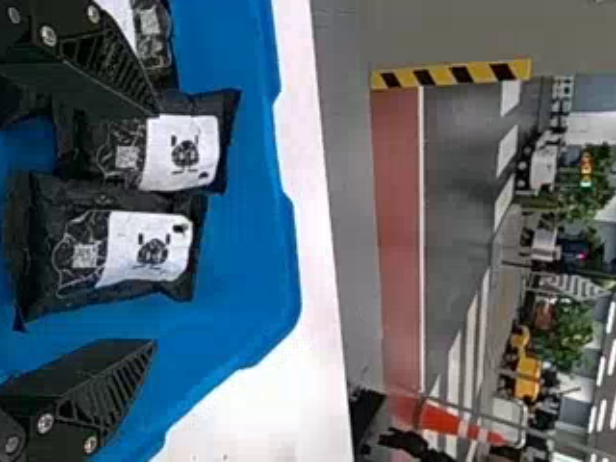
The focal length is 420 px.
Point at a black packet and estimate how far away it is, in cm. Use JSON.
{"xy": [101, 239], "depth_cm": 25.0}
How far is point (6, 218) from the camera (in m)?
0.227
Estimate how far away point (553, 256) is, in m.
8.911
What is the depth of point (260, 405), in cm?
47.7
